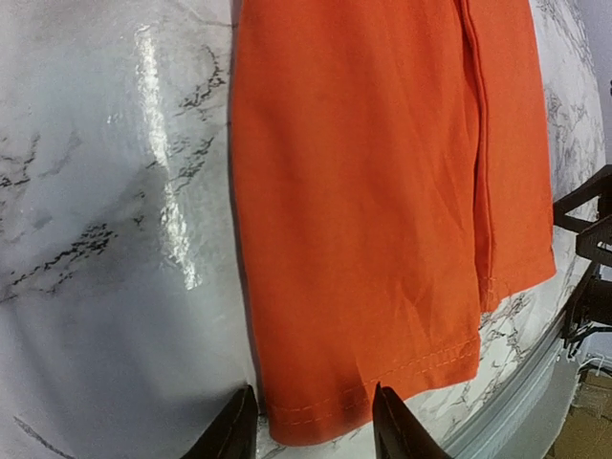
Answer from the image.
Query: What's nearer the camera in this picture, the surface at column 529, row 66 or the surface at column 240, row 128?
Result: surface at column 240, row 128
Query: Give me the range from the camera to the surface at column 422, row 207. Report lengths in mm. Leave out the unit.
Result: 112
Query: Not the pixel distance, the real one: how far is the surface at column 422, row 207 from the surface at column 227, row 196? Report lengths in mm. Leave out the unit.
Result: 68
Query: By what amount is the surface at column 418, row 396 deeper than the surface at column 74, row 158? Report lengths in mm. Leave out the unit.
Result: 80
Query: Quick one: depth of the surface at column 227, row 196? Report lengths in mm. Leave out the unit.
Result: 85
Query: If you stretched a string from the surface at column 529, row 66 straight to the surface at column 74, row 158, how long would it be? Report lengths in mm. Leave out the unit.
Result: 248
